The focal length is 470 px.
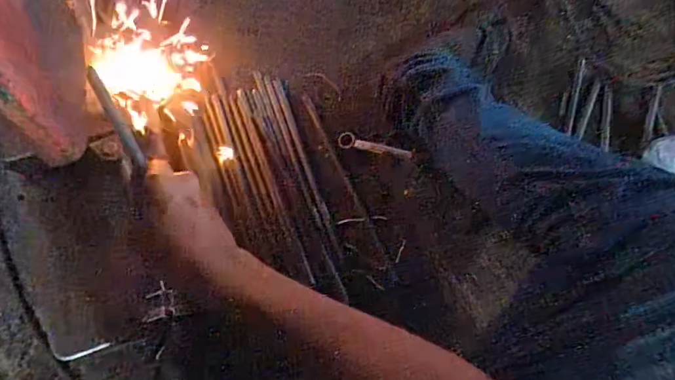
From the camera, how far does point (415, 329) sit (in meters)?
0.627

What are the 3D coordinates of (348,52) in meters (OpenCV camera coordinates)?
(0.019, -0.222, 0.762)

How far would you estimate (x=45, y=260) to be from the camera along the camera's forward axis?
25.54 inches

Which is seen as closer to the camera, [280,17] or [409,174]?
[409,174]

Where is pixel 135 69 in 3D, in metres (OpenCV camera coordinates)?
(-0.285, -0.170, 0.666)

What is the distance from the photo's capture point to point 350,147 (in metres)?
0.713

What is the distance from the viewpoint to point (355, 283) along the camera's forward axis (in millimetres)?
673

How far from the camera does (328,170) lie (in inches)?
27.98

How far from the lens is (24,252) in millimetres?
664

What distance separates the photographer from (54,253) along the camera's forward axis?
2.125 feet

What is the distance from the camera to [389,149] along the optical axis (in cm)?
68.2

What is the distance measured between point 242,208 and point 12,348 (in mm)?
375

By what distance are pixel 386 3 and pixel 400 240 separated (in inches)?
14.49

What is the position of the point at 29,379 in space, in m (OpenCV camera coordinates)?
(-0.428, 0.262, 0.655)

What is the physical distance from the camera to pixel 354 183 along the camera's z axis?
0.700 metres

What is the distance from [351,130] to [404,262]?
214 millimetres

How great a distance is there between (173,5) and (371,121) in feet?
1.222

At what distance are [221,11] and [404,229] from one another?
18.35 inches

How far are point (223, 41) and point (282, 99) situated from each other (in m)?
0.149
